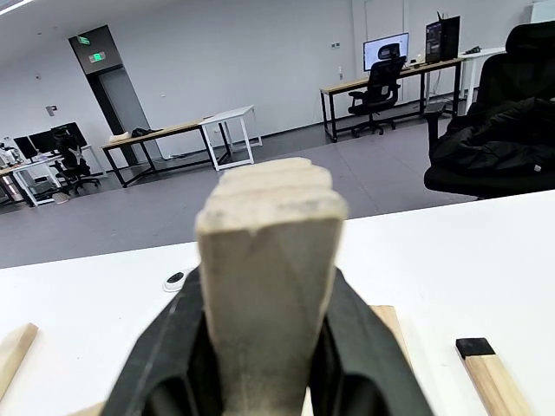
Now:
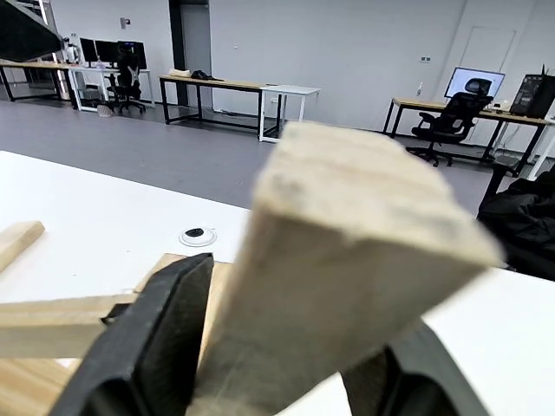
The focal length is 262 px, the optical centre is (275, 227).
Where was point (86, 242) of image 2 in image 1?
[79, 324]
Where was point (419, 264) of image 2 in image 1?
moved
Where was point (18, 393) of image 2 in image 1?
out of view
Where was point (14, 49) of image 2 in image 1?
out of view
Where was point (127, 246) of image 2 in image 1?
[117, 313]
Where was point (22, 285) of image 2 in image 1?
[34, 383]
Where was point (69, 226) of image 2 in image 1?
[59, 316]
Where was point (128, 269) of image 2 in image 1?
[124, 332]
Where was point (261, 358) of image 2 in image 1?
moved
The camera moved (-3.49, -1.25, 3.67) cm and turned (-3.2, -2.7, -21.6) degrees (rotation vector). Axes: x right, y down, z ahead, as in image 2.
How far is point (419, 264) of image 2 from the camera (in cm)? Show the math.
Match in image 1: it moved, so can't triangulate
Depth ≈ 4.5 cm
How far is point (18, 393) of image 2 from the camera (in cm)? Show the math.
Match in image 1: out of view, so can't triangulate
Depth ≈ 20.5 cm
